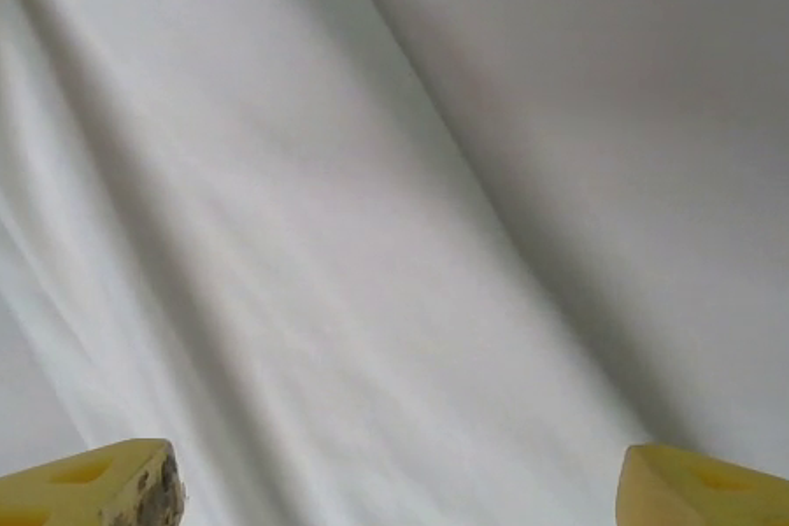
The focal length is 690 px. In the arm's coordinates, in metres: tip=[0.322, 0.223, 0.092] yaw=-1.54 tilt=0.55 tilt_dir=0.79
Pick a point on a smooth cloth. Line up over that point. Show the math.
Smooth cloth: at (270, 263)
Spot straight below the gripper: (524, 344)
Error right in the picture ≈ -0.072 m
Error up in the picture ≈ 0.016 m
Picture right, in the arm's axes = (cos(yaw), sin(yaw)) = (cos(-1.54), sin(-1.54)) = (0.031, -1.000)
Picture up, in the arm's axes = (-sin(yaw), cos(yaw)) = (1.000, 0.031)
Move = error right · picture right + error up · picture up = -0.072 · (0.031, -1.000) + 0.016 · (1.000, 0.031) = (0.014, 0.072) m
New position = tip + move = (0.322, 0.223) + (0.014, 0.072) = (0.336, 0.295) m
Distance to move = √(0.014² + 0.072²) = 0.073 m
Lined up before the move (within 0.02 m)? 0.073 ≥ 0.02, so no
